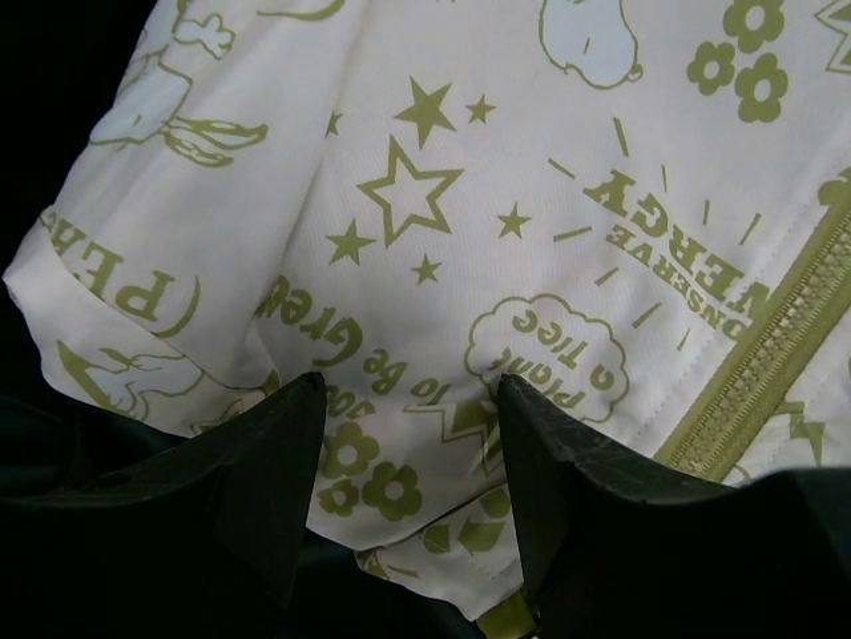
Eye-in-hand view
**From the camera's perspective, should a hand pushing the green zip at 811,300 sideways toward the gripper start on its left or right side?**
right

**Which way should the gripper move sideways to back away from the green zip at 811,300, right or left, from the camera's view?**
left

